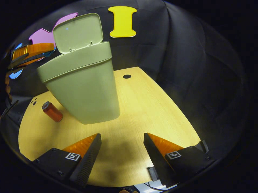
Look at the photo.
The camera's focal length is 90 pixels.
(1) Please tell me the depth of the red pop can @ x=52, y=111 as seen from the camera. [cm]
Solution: approximately 26.4 cm
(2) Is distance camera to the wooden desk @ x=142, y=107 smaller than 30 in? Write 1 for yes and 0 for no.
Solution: 1
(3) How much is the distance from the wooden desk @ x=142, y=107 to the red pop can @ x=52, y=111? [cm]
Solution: approximately 40.1 cm
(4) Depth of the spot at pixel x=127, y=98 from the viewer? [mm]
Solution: approximately 396 mm
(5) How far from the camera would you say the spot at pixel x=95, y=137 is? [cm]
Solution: approximately 12.0 cm
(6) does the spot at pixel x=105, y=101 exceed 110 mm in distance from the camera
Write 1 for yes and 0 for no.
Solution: 1
